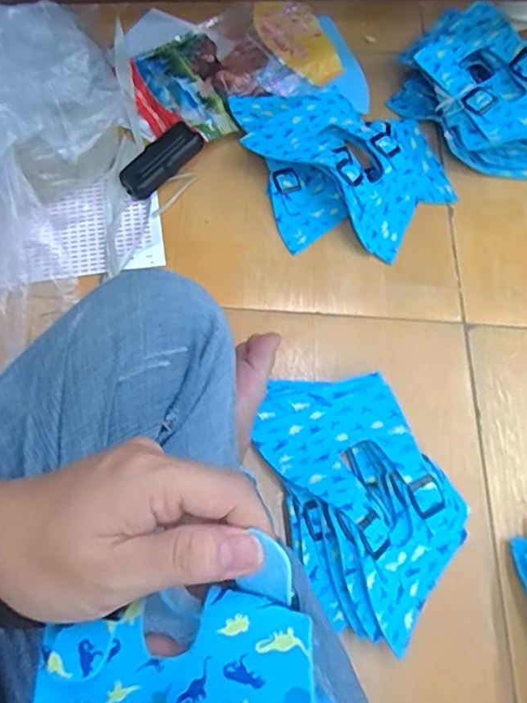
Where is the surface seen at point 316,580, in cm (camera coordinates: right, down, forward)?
(4.1, 19.4, 55.9)

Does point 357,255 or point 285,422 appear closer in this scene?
point 285,422

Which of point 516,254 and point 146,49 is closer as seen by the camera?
point 516,254

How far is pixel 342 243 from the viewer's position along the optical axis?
69.3 cm

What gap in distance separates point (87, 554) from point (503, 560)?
476mm

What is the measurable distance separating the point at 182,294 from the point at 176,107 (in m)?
0.401

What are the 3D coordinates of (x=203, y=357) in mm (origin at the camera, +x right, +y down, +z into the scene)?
(-46, 3, 431)

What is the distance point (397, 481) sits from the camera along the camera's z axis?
0.577 metres

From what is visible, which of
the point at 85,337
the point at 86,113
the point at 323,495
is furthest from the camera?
the point at 86,113

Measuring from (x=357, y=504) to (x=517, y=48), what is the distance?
53.7cm

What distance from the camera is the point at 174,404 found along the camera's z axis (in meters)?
0.424

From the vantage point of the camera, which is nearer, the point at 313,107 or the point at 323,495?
the point at 323,495

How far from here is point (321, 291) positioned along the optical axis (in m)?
0.677

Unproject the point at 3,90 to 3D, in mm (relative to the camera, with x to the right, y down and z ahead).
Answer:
(-266, -268, 540)

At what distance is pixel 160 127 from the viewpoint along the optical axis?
0.721 meters

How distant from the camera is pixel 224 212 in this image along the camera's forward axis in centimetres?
69.2

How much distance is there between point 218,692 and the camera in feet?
0.762

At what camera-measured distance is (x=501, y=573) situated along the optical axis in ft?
1.958

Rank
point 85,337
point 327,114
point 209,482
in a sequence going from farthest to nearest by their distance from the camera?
1. point 327,114
2. point 85,337
3. point 209,482

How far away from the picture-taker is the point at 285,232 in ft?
2.256

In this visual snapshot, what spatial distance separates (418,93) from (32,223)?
51.7 centimetres

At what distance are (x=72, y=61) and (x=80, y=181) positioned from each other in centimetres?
13.9

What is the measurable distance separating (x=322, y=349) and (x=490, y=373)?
0.562 ft
